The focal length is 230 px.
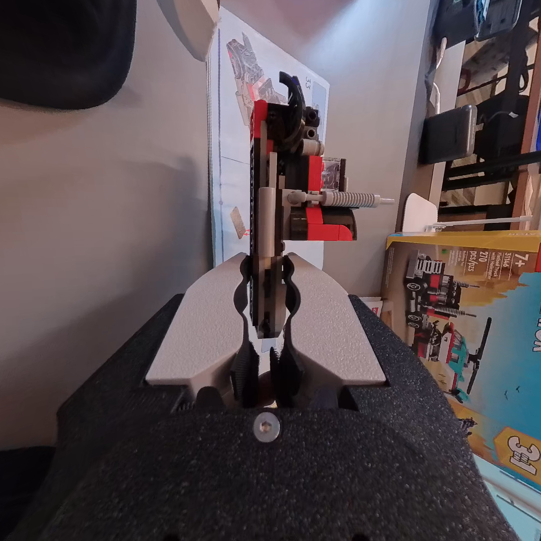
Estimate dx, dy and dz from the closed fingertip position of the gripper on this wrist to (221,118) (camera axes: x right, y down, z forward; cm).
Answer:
(-3.3, -10.1, 1.9)

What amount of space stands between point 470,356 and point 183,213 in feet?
1.157

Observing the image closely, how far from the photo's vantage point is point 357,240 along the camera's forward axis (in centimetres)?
29.8

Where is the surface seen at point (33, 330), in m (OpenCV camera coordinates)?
(-0.121, 0.030, 0.116)

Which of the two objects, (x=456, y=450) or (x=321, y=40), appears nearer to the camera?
(x=456, y=450)

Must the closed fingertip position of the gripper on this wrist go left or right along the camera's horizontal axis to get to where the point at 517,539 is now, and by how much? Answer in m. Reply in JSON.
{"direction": "right", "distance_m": 0.046}

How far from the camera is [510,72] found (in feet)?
4.009

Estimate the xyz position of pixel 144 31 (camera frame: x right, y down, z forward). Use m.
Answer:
(-0.072, -0.136, 0.129)

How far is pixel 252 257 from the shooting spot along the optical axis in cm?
12.2

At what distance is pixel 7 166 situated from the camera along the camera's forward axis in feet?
0.340

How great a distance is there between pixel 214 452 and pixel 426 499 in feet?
0.131

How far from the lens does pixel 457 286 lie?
0.927 feet

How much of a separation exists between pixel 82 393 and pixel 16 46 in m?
0.154

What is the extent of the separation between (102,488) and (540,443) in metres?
0.385

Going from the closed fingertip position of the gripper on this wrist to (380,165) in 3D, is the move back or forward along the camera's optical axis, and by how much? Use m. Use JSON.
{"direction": "forward", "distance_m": 0.166}

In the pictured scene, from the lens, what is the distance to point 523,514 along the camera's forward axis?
9.915ft

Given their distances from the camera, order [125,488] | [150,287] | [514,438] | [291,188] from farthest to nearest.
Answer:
[514,438]
[150,287]
[291,188]
[125,488]

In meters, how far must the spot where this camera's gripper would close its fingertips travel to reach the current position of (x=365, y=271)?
0.223

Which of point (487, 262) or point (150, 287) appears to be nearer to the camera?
point (150, 287)

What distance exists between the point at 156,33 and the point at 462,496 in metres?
0.228

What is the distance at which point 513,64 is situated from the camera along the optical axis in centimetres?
122.1

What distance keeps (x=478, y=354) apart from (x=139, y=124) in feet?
1.296

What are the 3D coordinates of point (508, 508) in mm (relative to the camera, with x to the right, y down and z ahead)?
(3288, 3288, 3132)

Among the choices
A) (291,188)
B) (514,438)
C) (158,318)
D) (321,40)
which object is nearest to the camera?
(158,318)

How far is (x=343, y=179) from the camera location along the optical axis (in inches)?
4.49

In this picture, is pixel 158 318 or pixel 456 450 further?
pixel 158 318

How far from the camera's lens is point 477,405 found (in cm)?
26.8
